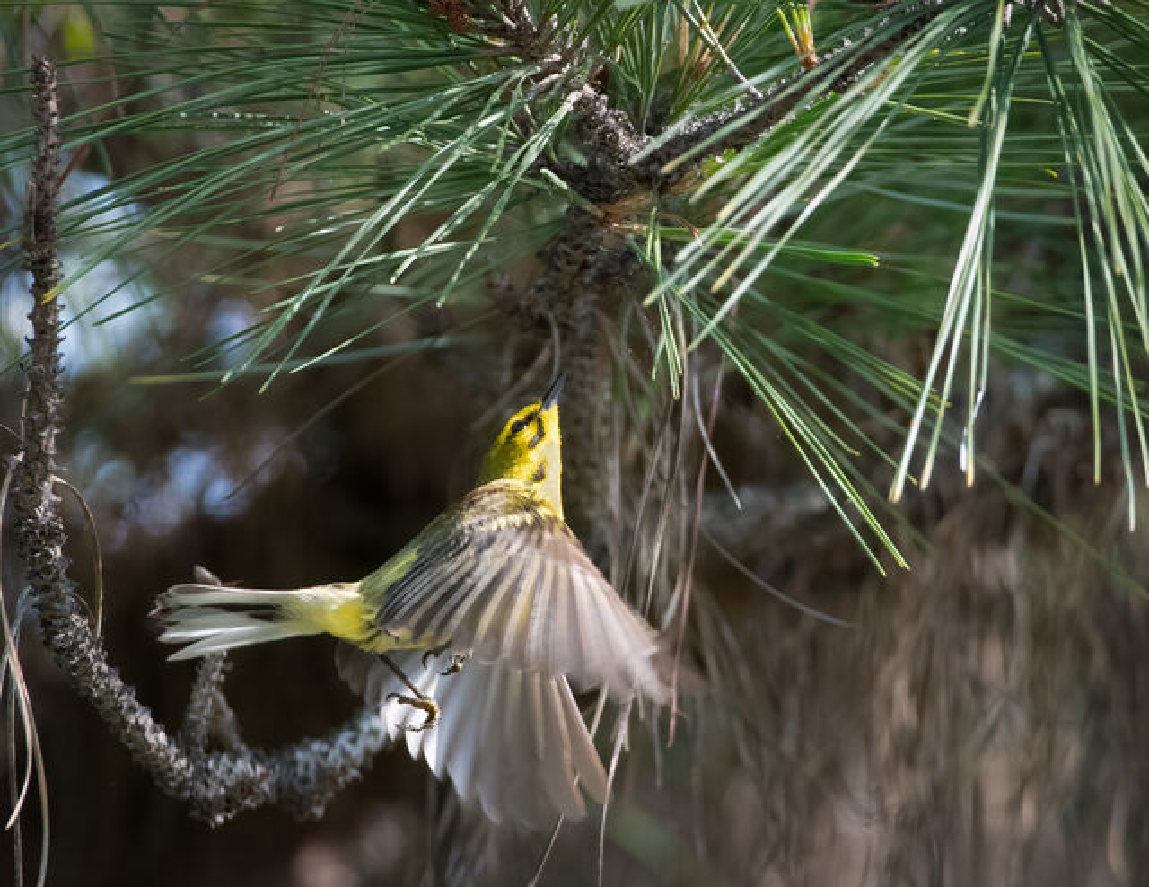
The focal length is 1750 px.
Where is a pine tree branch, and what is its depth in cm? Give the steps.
Position in the image: (61, 604)
Endpoints: (35, 60), (234, 814)
Span in pixels = sqrt((234 - 35)**2 + (814 - 60)**2) = 780 px
Actual span ~ 16.0 cm
Depth = focal length * actual span / span in pixels = 1750 * 16.0 / 780 = 35.9 cm
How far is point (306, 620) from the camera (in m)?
0.43
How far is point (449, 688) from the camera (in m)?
0.46
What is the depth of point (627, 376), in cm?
50.2
